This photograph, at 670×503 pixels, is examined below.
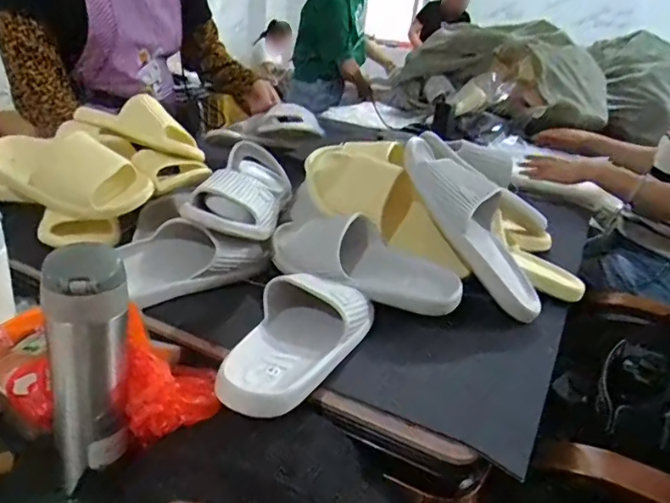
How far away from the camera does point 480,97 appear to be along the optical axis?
1899 millimetres

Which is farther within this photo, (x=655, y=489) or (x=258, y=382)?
(x=655, y=489)

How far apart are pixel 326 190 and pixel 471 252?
219mm

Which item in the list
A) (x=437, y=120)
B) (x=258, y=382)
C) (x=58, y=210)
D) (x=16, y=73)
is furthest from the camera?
(x=437, y=120)

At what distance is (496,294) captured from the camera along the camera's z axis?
26.07 inches

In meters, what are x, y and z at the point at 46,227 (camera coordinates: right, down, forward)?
(-0.407, -0.033, 0.750)

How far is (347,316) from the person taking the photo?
1.864 feet

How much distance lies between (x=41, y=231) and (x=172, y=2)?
71.0cm

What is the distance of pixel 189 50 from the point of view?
1.369 metres

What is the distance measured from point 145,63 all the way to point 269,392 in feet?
3.211

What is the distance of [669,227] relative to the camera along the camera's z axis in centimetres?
121.8

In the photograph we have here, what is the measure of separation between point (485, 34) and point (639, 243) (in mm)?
1116

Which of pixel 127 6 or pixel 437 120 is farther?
pixel 437 120

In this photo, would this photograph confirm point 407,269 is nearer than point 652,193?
Yes

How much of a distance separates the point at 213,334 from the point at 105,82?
2.526ft

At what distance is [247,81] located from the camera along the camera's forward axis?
1213mm

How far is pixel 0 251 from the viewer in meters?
0.549

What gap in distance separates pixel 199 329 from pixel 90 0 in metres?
0.804

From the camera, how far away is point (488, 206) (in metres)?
0.738

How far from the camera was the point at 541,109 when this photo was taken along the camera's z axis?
177.4 cm

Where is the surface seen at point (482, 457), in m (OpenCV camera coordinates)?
(0.126, 0.176, 0.452)

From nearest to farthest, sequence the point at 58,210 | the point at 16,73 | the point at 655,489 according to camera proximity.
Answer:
the point at 655,489 → the point at 58,210 → the point at 16,73

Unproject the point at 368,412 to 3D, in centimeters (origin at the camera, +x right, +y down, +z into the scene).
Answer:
(3.1, 14.9, 49.0)
